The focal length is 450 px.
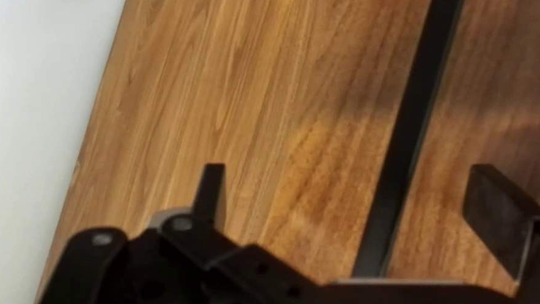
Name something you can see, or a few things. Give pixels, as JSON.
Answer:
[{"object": "slim black bar handle", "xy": [427, 71]}]

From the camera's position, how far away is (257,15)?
0.532 m

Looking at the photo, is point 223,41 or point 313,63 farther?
point 223,41

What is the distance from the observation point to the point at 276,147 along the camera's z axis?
47.5cm

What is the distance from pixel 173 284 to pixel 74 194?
0.717 meters

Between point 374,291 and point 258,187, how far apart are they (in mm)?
388

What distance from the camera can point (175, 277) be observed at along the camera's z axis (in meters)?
0.116

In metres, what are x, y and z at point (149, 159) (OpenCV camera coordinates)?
(-0.171, 0.011, 0.630)

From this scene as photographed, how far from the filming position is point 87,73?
0.770 m

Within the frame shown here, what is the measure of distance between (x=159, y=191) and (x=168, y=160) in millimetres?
43

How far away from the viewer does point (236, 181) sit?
0.506 metres

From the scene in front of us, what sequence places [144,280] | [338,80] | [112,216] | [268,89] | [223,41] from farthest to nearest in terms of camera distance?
[112,216]
[223,41]
[268,89]
[338,80]
[144,280]

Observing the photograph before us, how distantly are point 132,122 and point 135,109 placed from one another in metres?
0.019

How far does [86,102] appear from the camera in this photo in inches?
30.61

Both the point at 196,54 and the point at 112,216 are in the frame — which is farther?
the point at 112,216

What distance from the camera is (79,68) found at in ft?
2.494

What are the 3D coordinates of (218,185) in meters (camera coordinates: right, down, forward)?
(-0.016, 0.010, 0.139)

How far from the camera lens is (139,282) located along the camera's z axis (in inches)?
4.47
